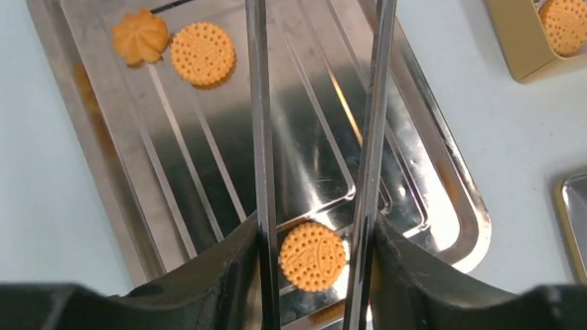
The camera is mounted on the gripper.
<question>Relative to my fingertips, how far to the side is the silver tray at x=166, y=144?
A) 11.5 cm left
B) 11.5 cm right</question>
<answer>A) 11.5 cm left</answer>
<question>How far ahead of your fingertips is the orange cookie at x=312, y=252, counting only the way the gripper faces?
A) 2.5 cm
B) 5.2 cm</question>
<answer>B) 5.2 cm</answer>
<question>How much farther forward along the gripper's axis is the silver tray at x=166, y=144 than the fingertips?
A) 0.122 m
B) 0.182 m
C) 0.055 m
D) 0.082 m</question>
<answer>A) 0.122 m</answer>
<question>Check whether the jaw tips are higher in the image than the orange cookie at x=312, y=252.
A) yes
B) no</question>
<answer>A) yes</answer>
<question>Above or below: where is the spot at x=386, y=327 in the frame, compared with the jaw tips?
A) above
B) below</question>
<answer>B) below</answer>
